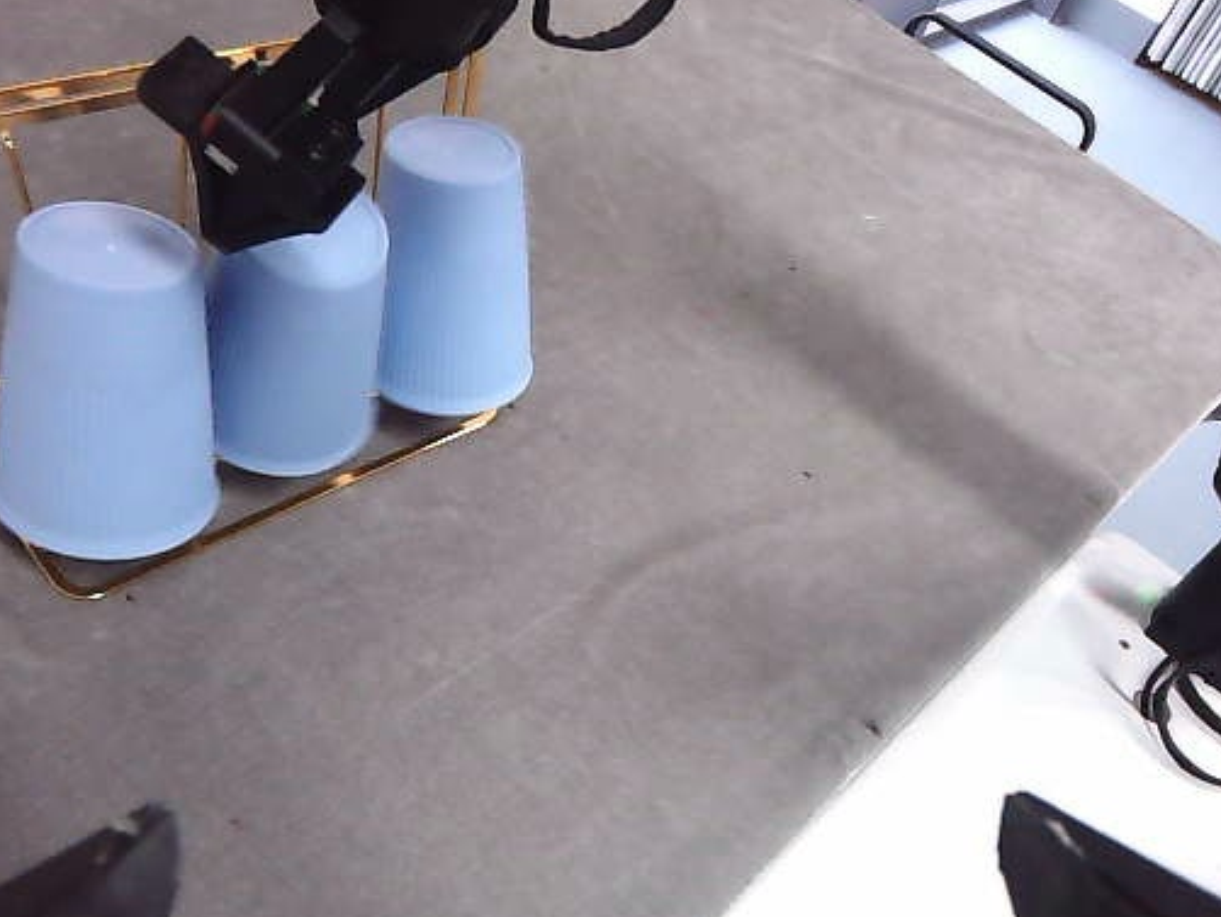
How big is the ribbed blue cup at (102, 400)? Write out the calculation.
Actual size ~ 12.6 cm
Endpoints: (102, 203), (102, 558)
Apparent size = 558 - 203 = 355 px
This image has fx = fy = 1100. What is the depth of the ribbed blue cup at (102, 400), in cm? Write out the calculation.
Distance = focal length * actual size / apparent size = 1100 * 12.6 / 355 = 39.0 cm
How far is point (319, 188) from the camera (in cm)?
36.7
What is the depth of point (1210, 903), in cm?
9.5
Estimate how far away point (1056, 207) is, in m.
0.868
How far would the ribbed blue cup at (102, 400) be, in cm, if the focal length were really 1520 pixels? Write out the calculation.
Distance = focal length * actual size / apparent size = 1520 * 12.6 / 355 = 53.9 cm
